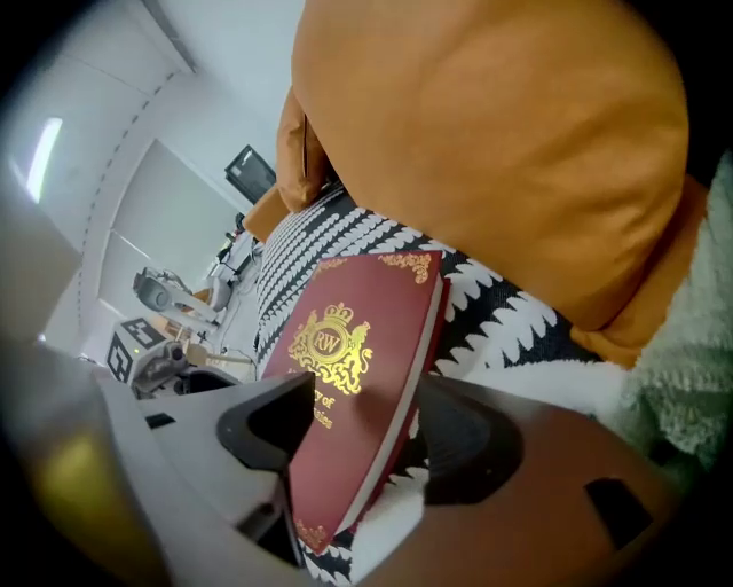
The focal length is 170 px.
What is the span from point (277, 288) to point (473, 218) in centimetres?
43.8

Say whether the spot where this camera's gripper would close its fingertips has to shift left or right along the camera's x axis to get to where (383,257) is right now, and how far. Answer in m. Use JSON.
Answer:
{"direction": "right", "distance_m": 0.024}

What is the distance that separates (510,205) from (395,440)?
17.5cm

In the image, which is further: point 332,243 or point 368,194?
point 332,243

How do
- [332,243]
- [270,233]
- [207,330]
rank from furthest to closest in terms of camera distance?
[207,330], [270,233], [332,243]

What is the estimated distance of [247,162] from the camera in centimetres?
135.3

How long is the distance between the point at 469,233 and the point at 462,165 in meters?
0.06

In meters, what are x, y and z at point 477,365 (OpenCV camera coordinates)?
(0.091, 0.060, 0.122)

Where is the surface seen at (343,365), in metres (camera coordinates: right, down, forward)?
(-0.019, 0.060, 0.133)

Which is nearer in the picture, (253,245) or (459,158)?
(459,158)

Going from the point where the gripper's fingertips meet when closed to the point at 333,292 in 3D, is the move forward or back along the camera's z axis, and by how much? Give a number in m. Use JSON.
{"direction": "forward", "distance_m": 0.078}

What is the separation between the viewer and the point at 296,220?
2.155 feet

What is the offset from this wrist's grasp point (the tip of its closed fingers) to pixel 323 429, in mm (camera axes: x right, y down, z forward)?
(-26, 54, 6)

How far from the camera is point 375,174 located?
22.0 centimetres

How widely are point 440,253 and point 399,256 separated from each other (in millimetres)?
38

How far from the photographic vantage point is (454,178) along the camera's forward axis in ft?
0.36

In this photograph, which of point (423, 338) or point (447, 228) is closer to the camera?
point (423, 338)

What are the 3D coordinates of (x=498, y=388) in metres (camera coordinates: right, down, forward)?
(0.100, 0.073, 0.102)

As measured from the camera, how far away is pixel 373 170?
0.21 m

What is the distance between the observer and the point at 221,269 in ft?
7.79

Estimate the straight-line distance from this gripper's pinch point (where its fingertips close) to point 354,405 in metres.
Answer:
0.03

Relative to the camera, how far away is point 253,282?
1827 millimetres

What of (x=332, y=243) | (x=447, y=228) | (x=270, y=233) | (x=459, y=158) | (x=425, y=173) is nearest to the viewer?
(x=459, y=158)

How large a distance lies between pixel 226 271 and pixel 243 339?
1816 mm

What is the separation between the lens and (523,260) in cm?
10.0

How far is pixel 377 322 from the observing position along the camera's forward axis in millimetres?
136

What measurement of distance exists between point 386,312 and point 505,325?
0.346 feet
